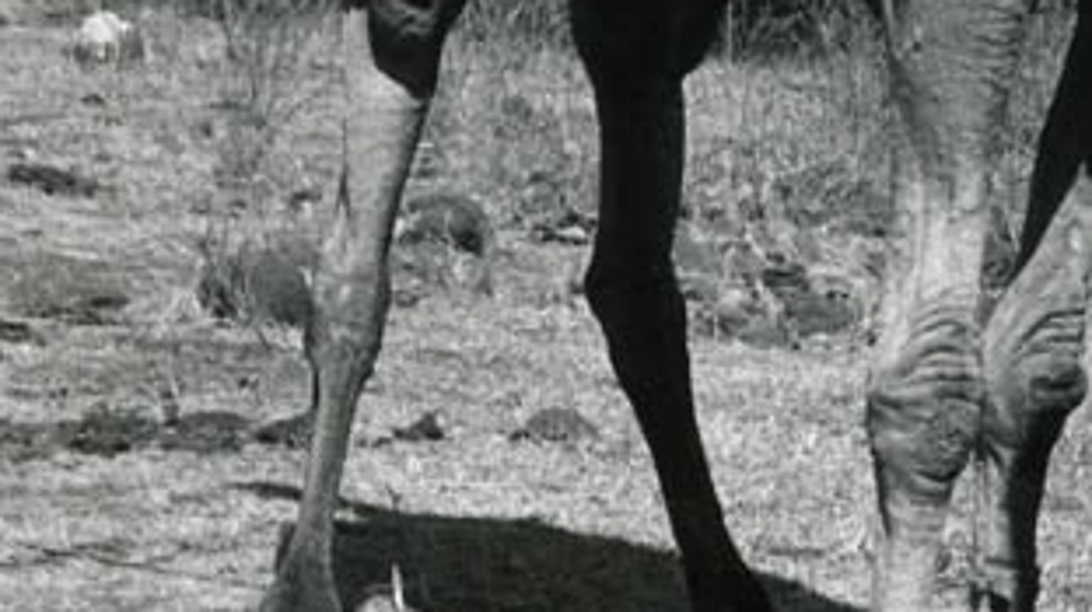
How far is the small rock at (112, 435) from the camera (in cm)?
864.1
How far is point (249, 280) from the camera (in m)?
10.281
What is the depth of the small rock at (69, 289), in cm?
1064.1
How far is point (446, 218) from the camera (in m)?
11.484
